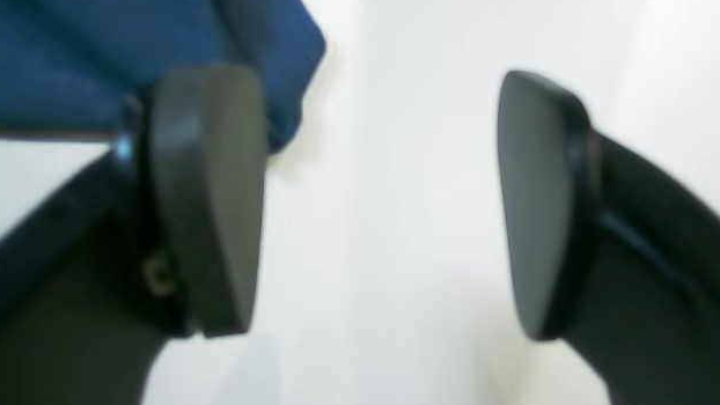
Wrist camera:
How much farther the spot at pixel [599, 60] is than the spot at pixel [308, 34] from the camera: 1.3 inches.
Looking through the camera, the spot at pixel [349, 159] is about 8.0 inches away.
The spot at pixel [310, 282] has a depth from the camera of 7.8 inches.
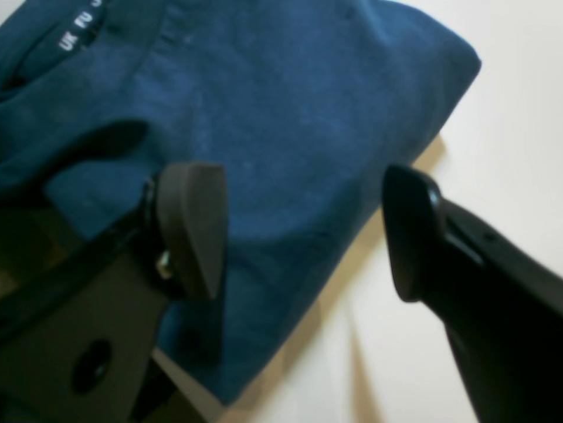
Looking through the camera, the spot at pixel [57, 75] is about 5.6 inches away.
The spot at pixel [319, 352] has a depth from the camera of 6.4 inches.
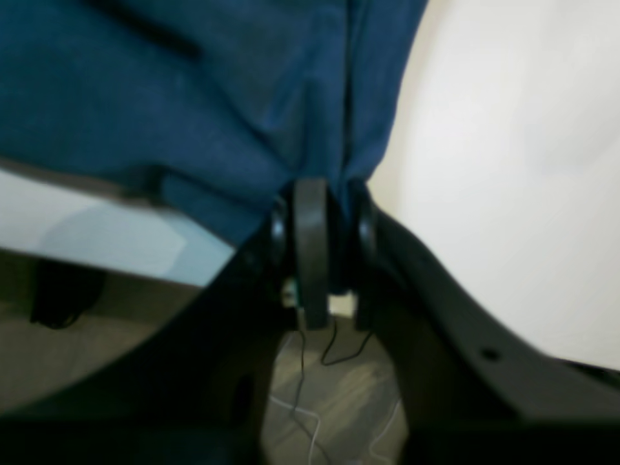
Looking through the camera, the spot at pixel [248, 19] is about 4.2 inches away.
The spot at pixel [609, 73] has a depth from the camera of 5.9 inches.
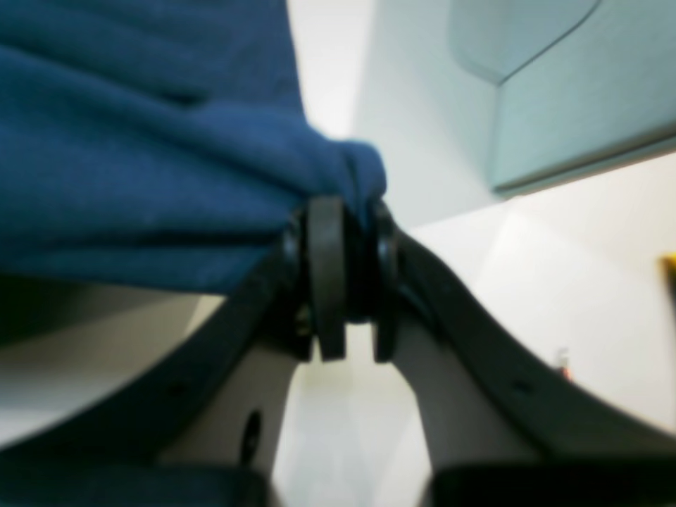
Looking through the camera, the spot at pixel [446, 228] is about 11.7 inches away.
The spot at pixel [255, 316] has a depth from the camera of 2.9 inches.
